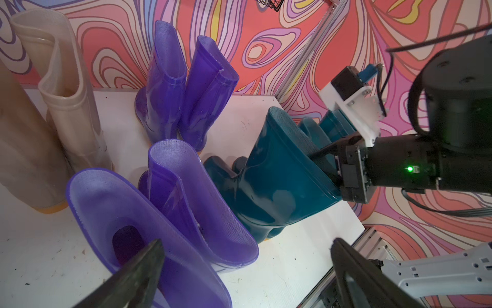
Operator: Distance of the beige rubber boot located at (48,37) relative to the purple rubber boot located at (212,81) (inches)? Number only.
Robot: 9
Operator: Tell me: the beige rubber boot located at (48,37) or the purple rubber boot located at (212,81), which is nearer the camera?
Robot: beige rubber boot
